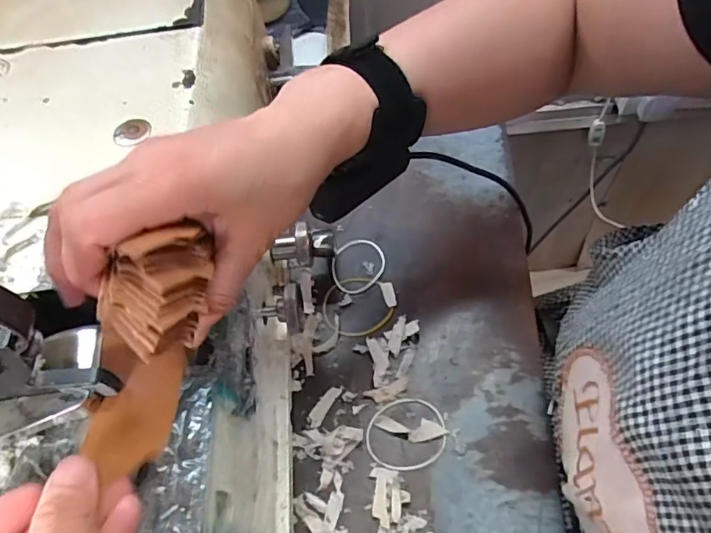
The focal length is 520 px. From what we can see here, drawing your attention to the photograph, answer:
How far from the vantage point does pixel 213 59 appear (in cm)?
38.3

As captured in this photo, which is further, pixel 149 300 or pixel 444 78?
pixel 444 78

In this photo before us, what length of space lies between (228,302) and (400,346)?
0.181 meters

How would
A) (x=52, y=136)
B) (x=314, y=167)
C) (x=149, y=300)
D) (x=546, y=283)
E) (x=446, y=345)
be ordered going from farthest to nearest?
1. (x=546, y=283)
2. (x=446, y=345)
3. (x=52, y=136)
4. (x=314, y=167)
5. (x=149, y=300)

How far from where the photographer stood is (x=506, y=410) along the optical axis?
0.367m

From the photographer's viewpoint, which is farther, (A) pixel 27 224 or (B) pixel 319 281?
(B) pixel 319 281

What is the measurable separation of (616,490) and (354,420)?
7.15 inches

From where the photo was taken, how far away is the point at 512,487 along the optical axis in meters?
0.341

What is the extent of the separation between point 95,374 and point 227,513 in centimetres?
9.1

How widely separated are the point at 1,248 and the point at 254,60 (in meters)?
0.252

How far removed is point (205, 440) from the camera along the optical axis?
0.823ft

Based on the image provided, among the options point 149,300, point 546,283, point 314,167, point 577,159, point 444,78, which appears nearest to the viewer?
point 149,300

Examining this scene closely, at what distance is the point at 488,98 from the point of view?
0.302m

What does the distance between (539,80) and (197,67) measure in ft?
0.758

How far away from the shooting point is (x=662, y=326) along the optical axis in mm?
214

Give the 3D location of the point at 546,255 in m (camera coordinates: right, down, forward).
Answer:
(0.442, -0.026, 1.208)

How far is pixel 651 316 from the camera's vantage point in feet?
0.731

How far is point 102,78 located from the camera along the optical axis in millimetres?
370

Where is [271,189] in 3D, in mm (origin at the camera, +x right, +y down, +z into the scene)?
(-38, -35, 237)

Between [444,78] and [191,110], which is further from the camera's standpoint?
[191,110]

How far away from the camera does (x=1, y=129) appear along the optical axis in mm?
350

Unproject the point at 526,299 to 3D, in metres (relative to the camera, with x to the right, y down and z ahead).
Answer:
(0.133, 0.026, 0.409)

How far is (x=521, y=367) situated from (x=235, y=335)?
0.699ft
